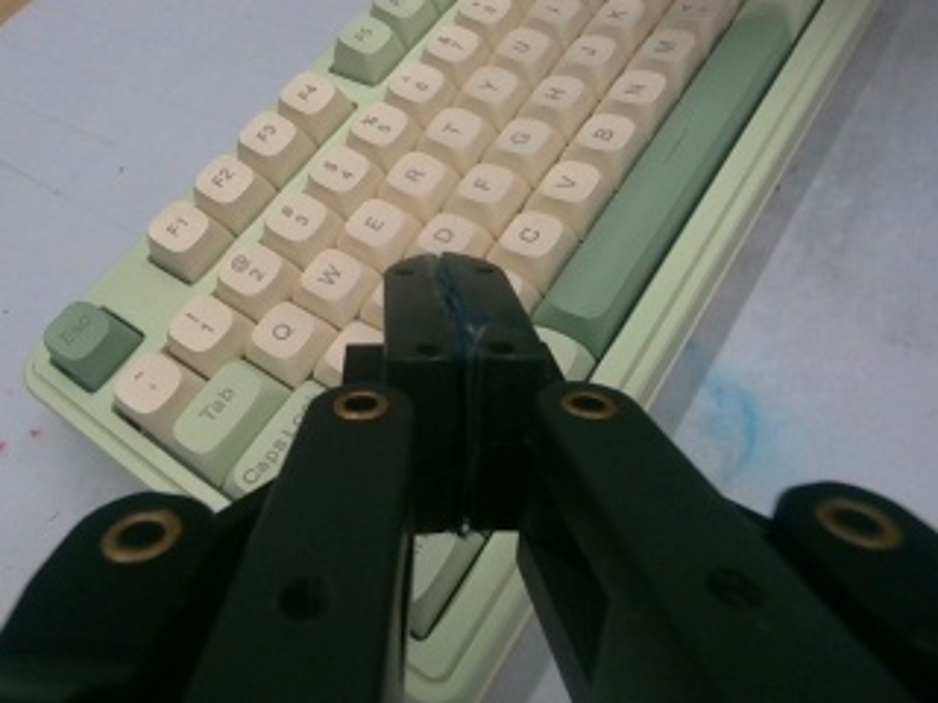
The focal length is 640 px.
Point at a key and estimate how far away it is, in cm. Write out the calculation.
Position in the image: (429, 177)
Edge pixels: (391, 168), (444, 199)
Apparent span = sqrt((444 - 391)^2 + (199 - 168)^2) = 61 px
Physical span: about 1.7 cm
Distance = focal length * physical span / apparent span = 640 * 1.7 / 61 = 17.8 cm
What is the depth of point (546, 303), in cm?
14.6
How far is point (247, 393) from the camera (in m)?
0.147
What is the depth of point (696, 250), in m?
0.151
